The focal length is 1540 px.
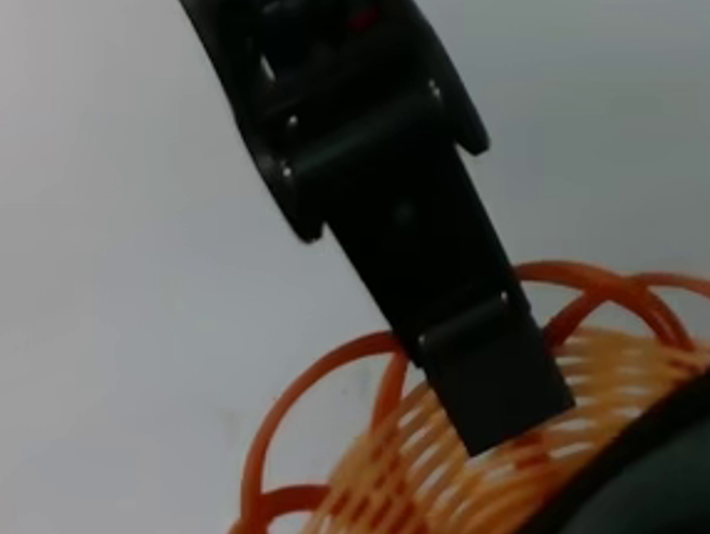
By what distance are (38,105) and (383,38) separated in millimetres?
206

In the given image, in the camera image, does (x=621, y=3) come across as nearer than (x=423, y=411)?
No

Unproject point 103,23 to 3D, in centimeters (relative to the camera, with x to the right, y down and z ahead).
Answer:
(-5.9, -5.7, 35.9)

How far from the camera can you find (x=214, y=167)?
350mm

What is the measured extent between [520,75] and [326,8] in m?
0.19

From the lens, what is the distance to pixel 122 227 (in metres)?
0.35

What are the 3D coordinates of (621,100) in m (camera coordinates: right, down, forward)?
(0.061, -0.038, 0.354)

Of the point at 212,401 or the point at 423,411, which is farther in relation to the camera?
the point at 212,401

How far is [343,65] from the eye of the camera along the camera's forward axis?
0.17 m

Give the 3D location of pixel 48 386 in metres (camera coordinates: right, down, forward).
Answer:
(-0.067, 0.026, 0.340)

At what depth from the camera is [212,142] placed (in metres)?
0.35

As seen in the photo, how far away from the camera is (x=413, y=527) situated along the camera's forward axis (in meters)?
0.21

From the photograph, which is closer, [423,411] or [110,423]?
[423,411]

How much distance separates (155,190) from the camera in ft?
1.15

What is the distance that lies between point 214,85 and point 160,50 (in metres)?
0.02

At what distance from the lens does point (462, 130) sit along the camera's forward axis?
165 millimetres

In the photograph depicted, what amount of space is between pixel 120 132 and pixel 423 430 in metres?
0.16

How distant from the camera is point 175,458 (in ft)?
1.10

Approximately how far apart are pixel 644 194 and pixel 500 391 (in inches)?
6.37

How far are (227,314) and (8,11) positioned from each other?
0.09m

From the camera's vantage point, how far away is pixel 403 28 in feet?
0.54
